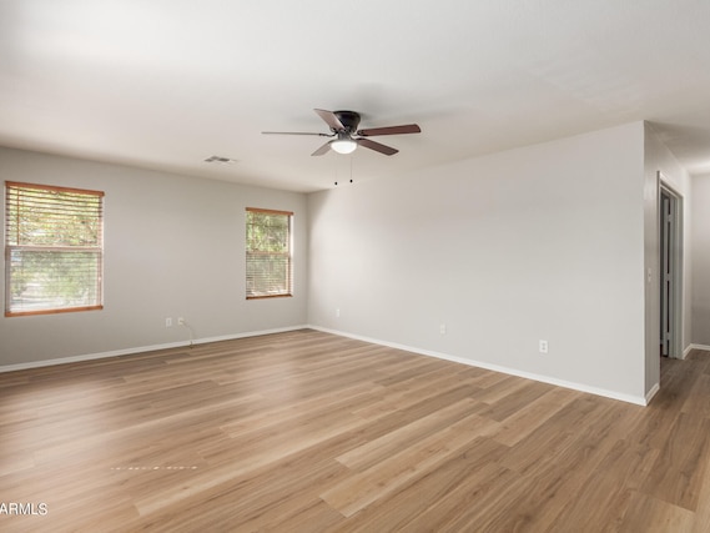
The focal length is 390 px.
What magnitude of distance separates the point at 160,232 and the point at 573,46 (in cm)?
533

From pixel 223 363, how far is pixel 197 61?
3.48 m

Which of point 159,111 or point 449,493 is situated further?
point 159,111

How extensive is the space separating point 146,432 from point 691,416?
4.38 m

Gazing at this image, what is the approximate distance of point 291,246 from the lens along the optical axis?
718 centimetres

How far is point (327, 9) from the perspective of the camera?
1957mm

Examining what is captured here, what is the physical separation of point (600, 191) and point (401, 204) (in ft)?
8.49

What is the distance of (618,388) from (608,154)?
2.21 m

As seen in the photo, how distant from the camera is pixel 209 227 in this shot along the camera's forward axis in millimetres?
6074

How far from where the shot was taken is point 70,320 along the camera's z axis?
16.0 feet

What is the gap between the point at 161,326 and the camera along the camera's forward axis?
18.4 ft

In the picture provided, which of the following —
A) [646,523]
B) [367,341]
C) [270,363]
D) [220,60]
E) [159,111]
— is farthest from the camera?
[367,341]

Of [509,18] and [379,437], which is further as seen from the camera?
[379,437]

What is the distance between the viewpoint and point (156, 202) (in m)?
5.56

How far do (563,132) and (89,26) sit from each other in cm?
389

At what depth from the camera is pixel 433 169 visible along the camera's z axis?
521 cm

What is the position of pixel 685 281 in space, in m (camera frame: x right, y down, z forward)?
(4.44, 0.20, 5.12)

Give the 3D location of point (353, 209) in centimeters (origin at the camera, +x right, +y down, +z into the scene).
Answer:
(-2, -95, 642)

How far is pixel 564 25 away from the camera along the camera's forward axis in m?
2.05

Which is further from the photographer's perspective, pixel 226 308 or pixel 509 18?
pixel 226 308

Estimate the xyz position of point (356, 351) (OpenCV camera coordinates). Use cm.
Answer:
(2, 121, 548)

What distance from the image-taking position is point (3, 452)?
2593mm

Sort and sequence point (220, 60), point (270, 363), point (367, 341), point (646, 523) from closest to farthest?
point (646, 523) → point (220, 60) → point (270, 363) → point (367, 341)
